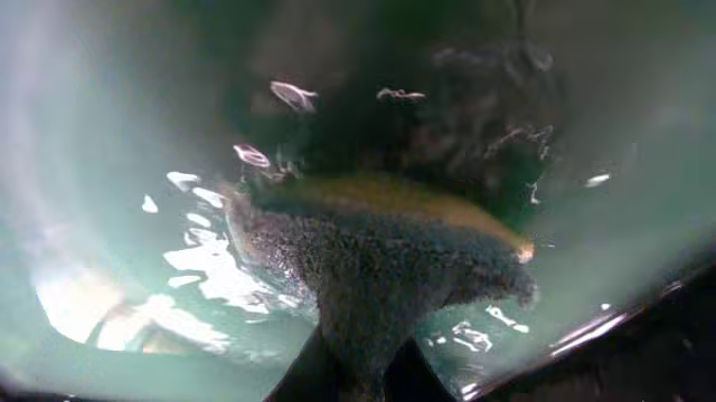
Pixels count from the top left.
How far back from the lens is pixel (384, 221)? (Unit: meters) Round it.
Its depth is about 0.07 m.
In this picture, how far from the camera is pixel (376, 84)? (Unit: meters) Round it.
Pixel (376, 84) sits about 0.06 m away.
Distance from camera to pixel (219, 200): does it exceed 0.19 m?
no
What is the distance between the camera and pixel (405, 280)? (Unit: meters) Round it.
About 0.07 m from the camera.
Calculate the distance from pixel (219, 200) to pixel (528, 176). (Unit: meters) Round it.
My estimate is 0.07 m.
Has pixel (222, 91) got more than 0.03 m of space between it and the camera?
yes
